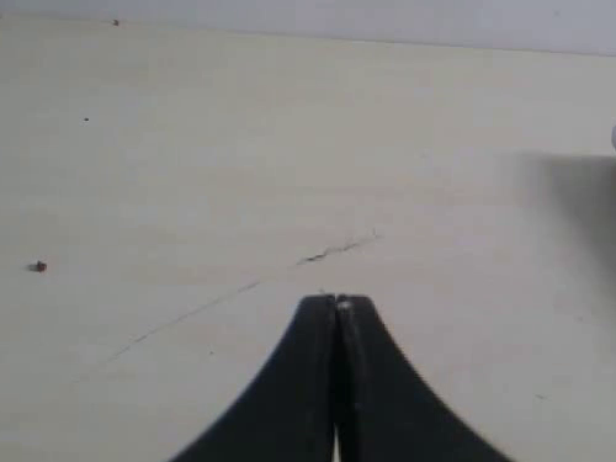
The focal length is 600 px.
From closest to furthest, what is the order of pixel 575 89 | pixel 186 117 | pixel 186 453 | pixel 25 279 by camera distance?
pixel 186 453
pixel 25 279
pixel 186 117
pixel 575 89

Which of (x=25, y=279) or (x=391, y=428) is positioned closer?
(x=391, y=428)

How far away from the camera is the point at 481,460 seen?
2.66 inches

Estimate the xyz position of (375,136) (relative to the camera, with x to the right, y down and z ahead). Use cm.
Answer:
(5.6, -7.8, 49.5)

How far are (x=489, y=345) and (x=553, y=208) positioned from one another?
0.474 feet

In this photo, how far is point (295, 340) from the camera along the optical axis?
0.098 metres

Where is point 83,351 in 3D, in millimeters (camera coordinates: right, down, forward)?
(-114, 61, 323)

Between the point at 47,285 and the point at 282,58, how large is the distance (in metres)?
0.342

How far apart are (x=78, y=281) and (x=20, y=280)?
3.2 cm

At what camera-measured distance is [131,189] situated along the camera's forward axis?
0.427 m

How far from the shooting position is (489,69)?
60.8cm

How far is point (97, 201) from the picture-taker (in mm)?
415

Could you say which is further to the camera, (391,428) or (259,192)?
(259,192)

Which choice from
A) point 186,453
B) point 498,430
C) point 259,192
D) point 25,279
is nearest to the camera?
point 186,453

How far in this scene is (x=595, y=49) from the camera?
655 millimetres

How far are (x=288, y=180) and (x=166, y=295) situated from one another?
0.132 metres

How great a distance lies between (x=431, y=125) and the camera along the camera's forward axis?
20.24 inches

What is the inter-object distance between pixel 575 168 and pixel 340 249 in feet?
0.710

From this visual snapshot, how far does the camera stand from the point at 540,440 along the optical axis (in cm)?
29.3

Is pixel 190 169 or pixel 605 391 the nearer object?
pixel 605 391

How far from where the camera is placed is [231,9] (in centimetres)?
63.7

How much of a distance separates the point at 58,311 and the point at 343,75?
350 millimetres

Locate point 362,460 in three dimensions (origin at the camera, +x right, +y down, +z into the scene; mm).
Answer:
(6, 25, 69)
